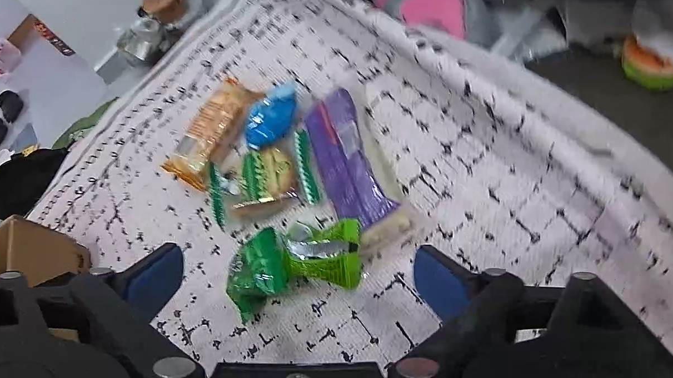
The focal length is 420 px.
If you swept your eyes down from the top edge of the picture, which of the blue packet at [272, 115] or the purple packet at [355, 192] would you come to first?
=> The blue packet
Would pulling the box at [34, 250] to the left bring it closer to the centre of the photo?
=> No
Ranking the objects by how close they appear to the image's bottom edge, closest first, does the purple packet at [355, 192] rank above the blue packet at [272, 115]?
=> Yes
